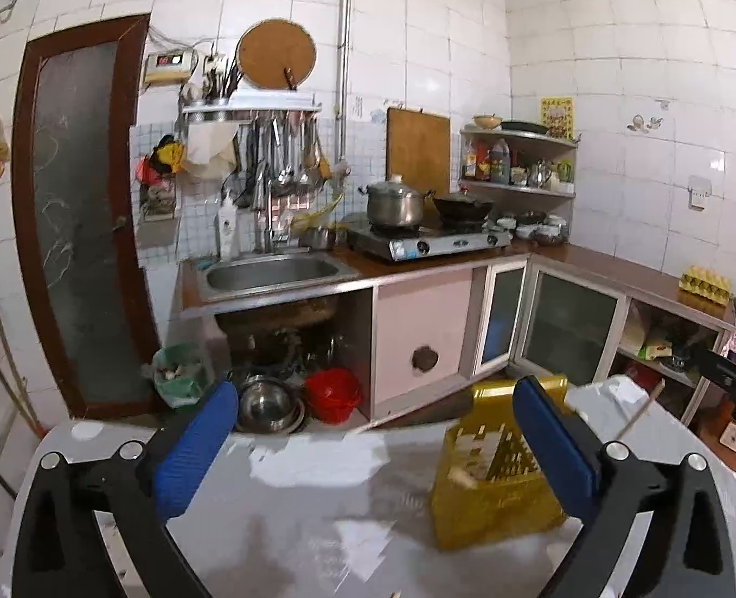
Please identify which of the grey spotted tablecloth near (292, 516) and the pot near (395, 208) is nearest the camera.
The grey spotted tablecloth, I think.
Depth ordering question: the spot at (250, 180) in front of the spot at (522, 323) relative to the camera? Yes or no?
Yes.
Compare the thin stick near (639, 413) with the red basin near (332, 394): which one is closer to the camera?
The nearer one is the thin stick.
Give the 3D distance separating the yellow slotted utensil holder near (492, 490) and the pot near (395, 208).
roughly 1.159 meters
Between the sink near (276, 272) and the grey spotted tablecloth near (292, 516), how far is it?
It comes to 0.929 meters.
